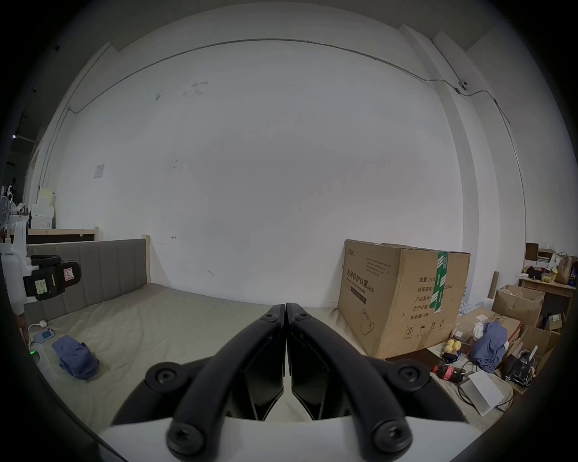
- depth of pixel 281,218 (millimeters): 1125
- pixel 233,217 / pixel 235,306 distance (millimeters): 585
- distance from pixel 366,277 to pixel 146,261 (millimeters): 1544
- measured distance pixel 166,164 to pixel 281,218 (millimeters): 1044
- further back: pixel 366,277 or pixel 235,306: pixel 235,306
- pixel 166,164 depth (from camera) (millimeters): 1081
